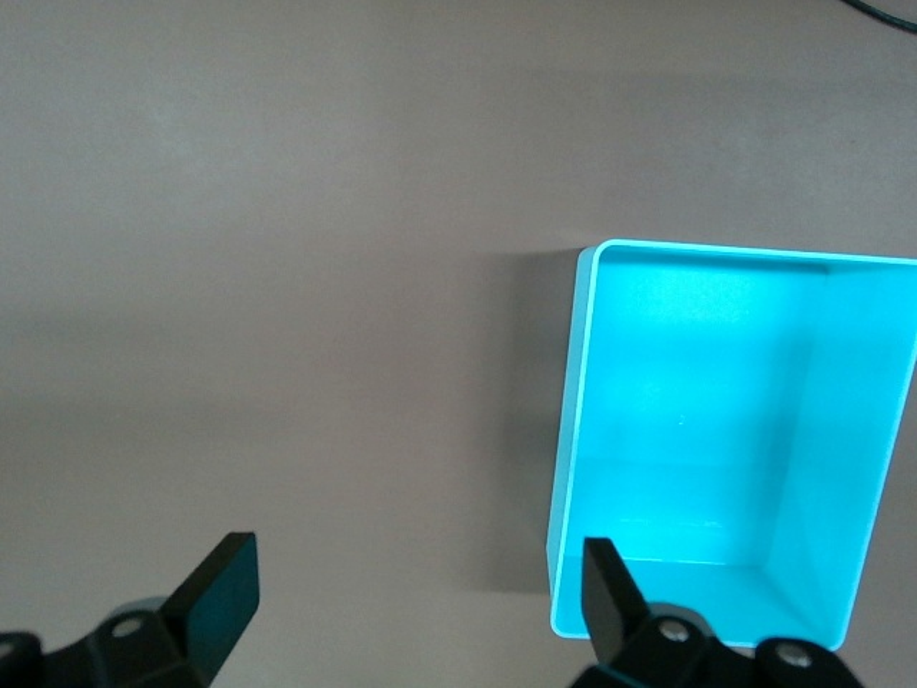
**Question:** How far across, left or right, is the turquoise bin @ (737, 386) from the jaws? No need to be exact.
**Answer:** right 27 cm

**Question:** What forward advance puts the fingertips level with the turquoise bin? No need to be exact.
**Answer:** about 34 cm

